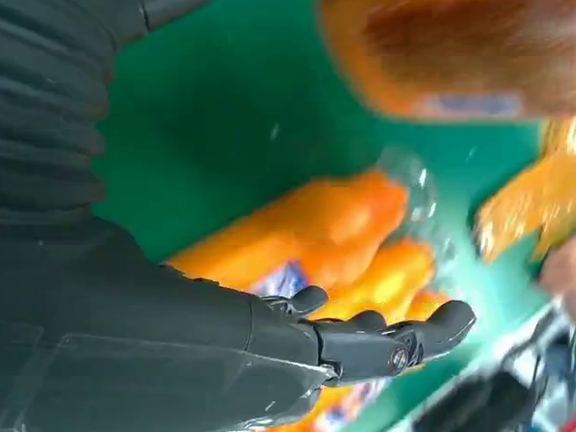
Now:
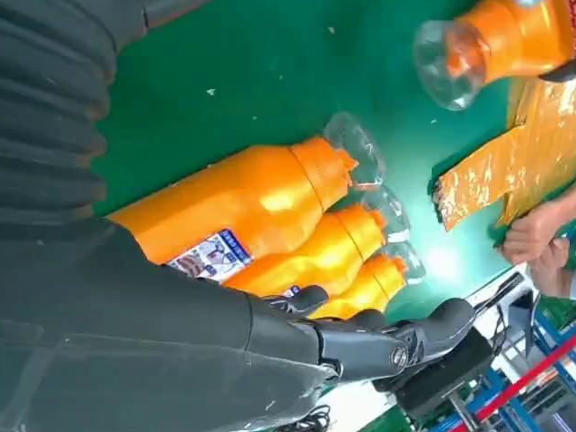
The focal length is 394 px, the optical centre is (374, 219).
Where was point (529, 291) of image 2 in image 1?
[566, 331]
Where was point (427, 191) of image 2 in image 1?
[467, 225]
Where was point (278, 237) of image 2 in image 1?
[338, 268]
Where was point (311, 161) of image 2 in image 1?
[367, 190]
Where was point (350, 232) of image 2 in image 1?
[401, 265]
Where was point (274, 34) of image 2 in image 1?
[333, 74]
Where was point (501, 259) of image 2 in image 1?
[537, 294]
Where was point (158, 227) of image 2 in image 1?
[229, 260]
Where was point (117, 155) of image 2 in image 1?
[189, 193]
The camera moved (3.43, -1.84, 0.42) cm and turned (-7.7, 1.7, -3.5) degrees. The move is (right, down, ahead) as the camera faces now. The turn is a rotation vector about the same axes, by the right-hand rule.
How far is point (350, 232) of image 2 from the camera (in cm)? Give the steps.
In image 1: (401, 265)
Lens distortion: small
With the camera's turn undone = (401, 265) rotated by (7.7, -1.7, 3.5) degrees = (388, 213)
Disparity in x = 388 - 350 = 38 px
Pixels from centre = 388 - 374 = 14 px
Depth = (focal length × move right - pixels from centre × move ahead) / disparity = (394 × 3.43 - 14 × 0.42) / 38 = (1351.42 - 5.88) / 38 = 1345.54 / 38 = 35.4 cm
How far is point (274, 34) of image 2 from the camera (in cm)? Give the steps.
In image 1: (333, 74)
Lens distortion: small
With the camera's turn undone = (333, 74) rotated by (7.7, -1.7, 3.5) degrees = (329, 7)
Disparity in x = 329 - 274 = 55 px
Pixels from centre = 329 - 374 = -45 px
Depth = (focal length × move right - pixels from centre × move ahead) / disparity = (394 × 3.43 - (-45) × 0.42) / 55 = (1351.42 - (-18.9)) / 55 = 1370.32 / 55 = 24.9 cm
